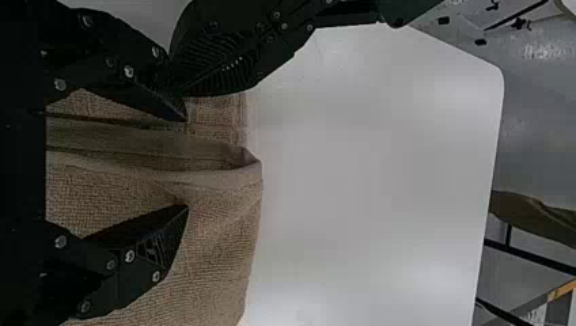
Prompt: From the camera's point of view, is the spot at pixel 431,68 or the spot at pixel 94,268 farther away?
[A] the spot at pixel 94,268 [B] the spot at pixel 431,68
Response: [B] the spot at pixel 431,68

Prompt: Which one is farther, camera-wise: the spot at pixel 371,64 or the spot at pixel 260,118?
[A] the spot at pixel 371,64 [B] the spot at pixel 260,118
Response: [A] the spot at pixel 371,64

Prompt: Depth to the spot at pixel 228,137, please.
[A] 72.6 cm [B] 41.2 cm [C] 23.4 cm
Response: [C] 23.4 cm

